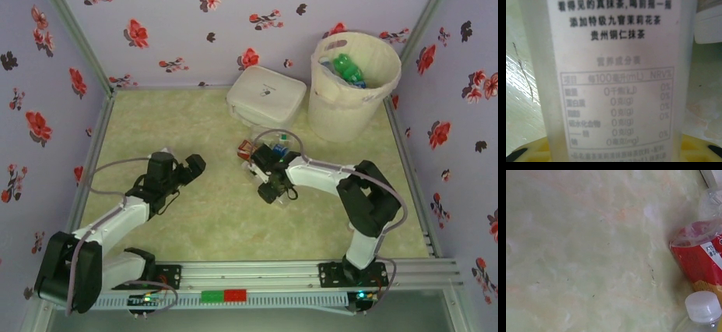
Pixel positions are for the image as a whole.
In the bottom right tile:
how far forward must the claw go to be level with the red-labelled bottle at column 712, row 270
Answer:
12.6 cm.
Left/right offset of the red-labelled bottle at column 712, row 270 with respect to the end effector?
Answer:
Right 11.5 cm.
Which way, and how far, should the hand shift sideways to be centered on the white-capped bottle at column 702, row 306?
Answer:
Right 9.7 cm.
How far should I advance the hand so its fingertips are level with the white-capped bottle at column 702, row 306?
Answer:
9.3 cm.
